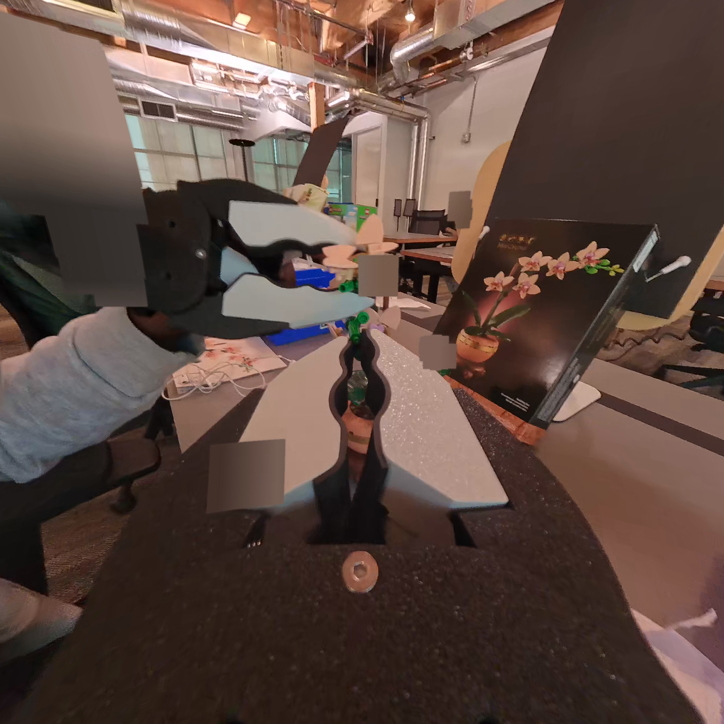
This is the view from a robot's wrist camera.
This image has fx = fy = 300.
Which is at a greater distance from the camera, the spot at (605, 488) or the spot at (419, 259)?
The spot at (419, 259)
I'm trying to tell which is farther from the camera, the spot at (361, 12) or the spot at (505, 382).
The spot at (361, 12)
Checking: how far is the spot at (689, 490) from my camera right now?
13.2 inches
